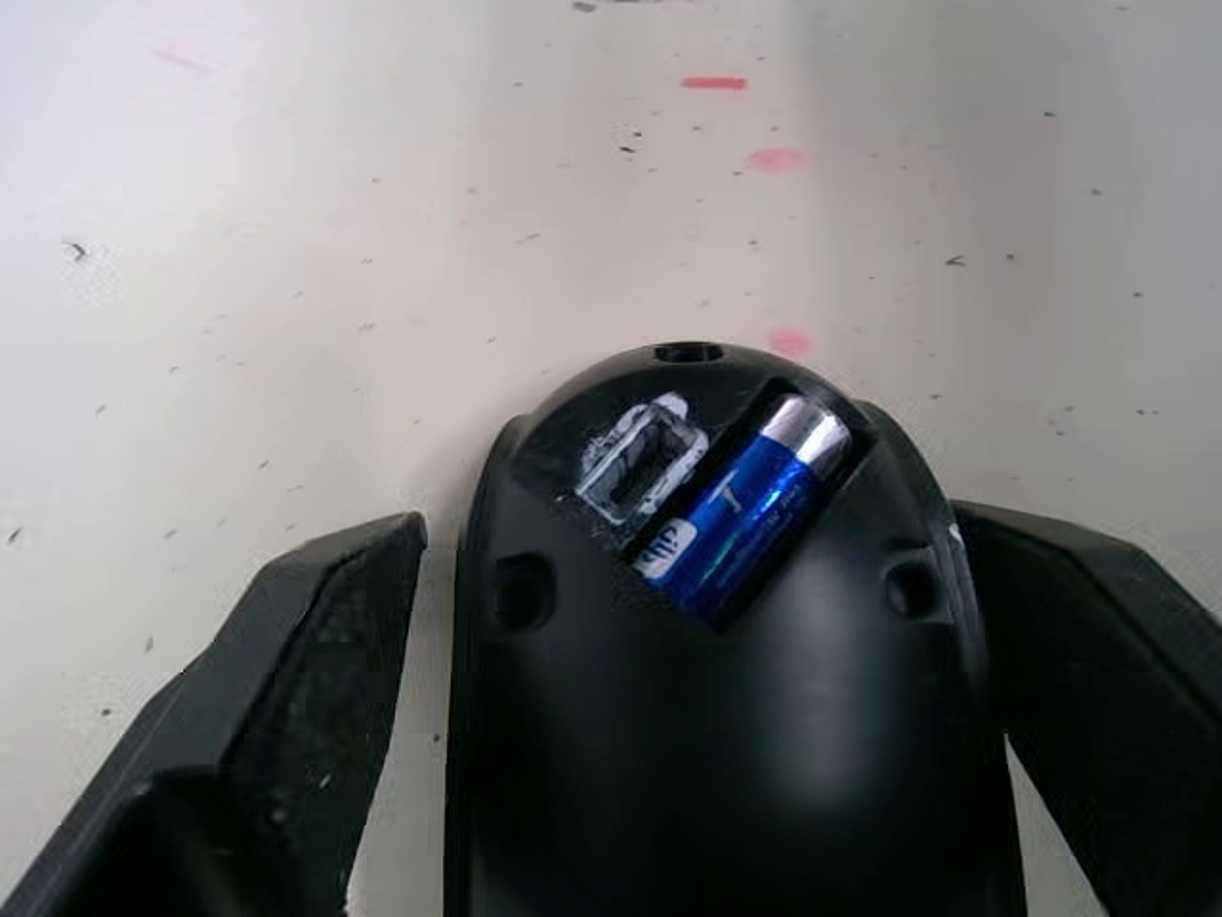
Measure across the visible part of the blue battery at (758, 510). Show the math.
True size ≈ 1.0 cm
Opposite edges: (717, 479), (788, 534)
Size in pixels = √((788 - 717)² + (534 - 479)²) = 90 px
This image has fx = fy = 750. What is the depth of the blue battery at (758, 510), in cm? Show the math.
Distance from the camera = focal length · true size / size in pixels = 750 · 1.0 / 90 = 8.3 cm
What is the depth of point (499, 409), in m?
0.112
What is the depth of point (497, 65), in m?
0.137
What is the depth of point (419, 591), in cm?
10.3
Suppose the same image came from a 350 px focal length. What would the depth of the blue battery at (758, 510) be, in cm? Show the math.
Distance from the camera = focal length · true size / size in pixels = 350 · 1.0 / 90 = 3.9 cm
